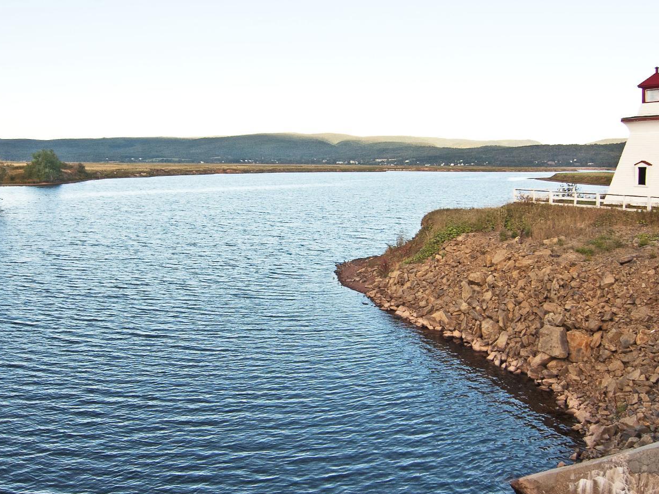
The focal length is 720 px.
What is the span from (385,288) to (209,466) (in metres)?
26.0

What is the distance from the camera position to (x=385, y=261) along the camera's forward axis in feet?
170

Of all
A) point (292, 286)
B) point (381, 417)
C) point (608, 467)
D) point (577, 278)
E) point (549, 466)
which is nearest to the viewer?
point (608, 467)

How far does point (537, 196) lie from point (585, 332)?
79.6ft

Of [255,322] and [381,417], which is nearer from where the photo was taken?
[381,417]

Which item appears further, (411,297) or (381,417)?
(411,297)

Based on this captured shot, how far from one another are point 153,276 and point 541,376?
1188 inches

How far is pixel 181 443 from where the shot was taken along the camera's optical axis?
72.2ft

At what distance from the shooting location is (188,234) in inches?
2989

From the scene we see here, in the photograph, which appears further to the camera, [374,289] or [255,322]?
[374,289]

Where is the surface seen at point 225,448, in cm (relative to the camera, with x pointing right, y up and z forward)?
(-319, -618, 2171)

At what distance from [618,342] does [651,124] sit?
2138 centimetres

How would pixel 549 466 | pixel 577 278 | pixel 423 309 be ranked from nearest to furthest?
1. pixel 549 466
2. pixel 577 278
3. pixel 423 309

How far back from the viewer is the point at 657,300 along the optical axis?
28.5 meters

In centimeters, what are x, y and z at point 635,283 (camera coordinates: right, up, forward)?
(1260, -151, 2997)

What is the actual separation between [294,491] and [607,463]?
7.94 metres

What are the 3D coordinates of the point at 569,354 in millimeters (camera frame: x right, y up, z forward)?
(9504, -4280, 28697)

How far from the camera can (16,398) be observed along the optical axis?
25.7m

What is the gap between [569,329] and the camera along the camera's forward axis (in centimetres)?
2972

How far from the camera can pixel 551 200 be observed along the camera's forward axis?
150ft

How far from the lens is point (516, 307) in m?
33.3

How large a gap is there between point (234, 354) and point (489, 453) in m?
13.2

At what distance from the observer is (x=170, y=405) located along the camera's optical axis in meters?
25.1
